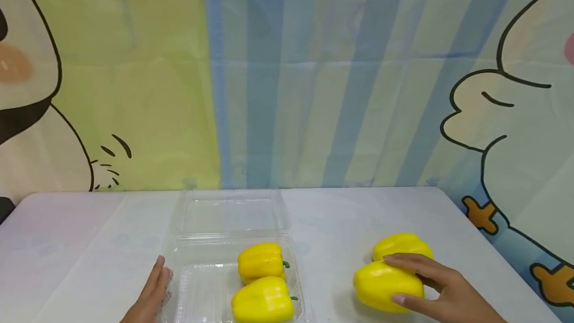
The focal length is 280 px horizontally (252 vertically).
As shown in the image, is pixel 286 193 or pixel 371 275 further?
pixel 286 193

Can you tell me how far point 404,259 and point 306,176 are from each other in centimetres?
31.3

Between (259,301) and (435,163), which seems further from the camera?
(435,163)

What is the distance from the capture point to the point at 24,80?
1.451 ft

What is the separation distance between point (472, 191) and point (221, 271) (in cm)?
61.1

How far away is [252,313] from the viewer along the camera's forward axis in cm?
36.7

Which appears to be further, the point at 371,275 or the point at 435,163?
the point at 435,163

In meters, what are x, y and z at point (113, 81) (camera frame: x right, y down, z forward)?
(-0.296, -0.153, 0.466)

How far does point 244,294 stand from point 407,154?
51.0 cm

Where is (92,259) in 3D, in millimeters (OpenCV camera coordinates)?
(-354, 198, 465)

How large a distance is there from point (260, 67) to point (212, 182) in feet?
1.00

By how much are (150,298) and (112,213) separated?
0.30m

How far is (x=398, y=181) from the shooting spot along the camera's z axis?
0.74m

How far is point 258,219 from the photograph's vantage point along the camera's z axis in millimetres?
594

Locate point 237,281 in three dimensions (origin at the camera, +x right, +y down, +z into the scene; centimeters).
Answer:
(-8.6, 23.1, 46.8)

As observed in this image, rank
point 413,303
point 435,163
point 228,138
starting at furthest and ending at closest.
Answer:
point 435,163 > point 228,138 > point 413,303

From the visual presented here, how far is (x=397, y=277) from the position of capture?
39.5cm

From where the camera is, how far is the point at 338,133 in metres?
0.61

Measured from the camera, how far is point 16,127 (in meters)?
0.51

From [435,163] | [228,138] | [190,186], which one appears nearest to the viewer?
[228,138]

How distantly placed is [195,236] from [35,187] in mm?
397

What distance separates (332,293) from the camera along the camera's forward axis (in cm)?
47.0

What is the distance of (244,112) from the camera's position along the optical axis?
54.4 cm
